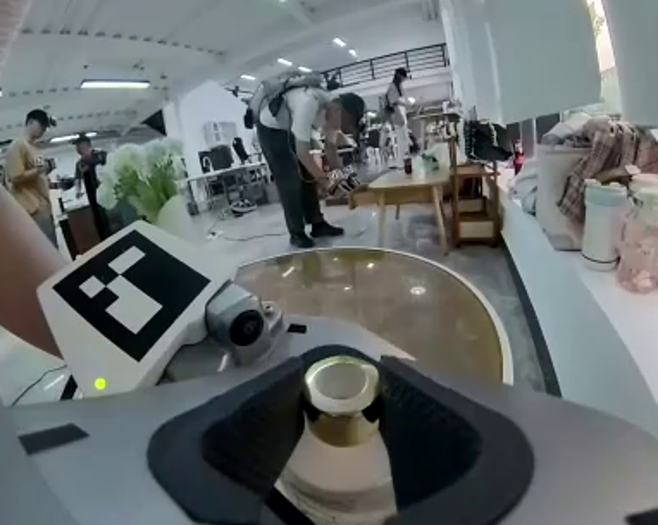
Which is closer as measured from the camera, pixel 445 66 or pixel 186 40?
pixel 186 40

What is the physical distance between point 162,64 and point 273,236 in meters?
3.592

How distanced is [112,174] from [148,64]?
456.9 centimetres

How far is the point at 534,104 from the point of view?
940 millimetres

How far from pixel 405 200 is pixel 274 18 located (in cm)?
346.4

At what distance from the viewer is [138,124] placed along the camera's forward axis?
4.455 metres

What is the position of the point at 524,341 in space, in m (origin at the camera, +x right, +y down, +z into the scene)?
(0.644, 0.280, 0.732)

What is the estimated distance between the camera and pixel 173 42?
8.583ft

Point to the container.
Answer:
[340, 388]

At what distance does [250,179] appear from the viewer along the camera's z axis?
14.116 ft

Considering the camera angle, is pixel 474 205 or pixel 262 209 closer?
pixel 474 205

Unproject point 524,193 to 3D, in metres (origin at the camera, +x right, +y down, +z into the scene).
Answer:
(0.632, -0.211, 0.696)

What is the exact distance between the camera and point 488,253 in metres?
1.320

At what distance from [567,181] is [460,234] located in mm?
1091

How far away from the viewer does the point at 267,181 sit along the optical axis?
4.449 meters

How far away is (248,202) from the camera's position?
4.227 metres

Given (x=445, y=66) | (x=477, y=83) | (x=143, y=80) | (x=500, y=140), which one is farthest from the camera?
(x=445, y=66)

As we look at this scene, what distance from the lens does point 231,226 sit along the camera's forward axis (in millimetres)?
3246
